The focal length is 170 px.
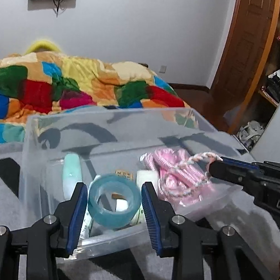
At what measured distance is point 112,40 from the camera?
1462 millimetres

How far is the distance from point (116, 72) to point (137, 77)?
0.104m

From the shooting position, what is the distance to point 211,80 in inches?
90.97

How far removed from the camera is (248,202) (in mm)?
238

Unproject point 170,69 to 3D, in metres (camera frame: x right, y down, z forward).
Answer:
(0.395, -0.865, 1.989)

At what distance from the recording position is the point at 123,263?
5.61 inches

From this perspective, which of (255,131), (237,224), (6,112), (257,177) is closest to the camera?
(257,177)

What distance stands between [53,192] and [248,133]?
1.611 meters

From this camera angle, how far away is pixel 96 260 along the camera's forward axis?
138 millimetres

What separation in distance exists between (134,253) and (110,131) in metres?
0.165

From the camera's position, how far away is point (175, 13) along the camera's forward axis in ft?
4.825

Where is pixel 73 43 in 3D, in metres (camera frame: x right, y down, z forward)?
(-0.575, -0.902, 1.315)

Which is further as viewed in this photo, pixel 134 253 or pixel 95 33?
pixel 95 33

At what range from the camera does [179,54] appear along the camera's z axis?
187.7 cm

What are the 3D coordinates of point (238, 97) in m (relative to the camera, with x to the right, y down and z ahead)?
(1.268, -0.539, 1.895)

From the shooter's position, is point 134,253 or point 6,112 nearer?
point 134,253

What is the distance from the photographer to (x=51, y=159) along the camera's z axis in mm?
226

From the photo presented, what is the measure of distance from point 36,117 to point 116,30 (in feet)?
5.241

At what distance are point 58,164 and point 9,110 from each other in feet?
1.277

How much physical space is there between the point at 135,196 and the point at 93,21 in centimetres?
163.3

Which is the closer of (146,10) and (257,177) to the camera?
(257,177)

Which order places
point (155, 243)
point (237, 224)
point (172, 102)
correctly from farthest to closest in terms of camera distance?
point (172, 102) → point (237, 224) → point (155, 243)

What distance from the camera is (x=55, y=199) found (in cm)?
18.1
